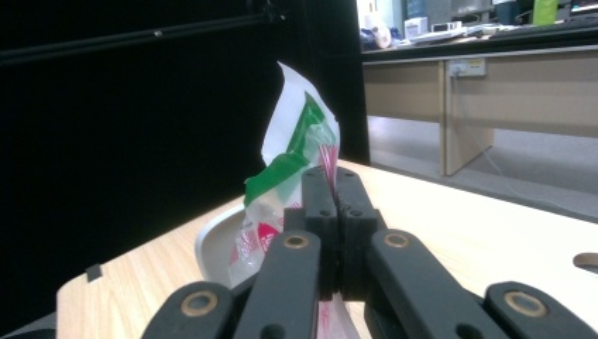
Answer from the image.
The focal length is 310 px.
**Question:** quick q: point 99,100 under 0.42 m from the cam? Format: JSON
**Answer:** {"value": false}

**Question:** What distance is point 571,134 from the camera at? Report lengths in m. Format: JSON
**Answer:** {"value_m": 1.30}

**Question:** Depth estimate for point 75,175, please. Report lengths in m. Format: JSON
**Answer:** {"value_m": 1.06}

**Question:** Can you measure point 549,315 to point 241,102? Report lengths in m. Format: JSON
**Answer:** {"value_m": 1.34}

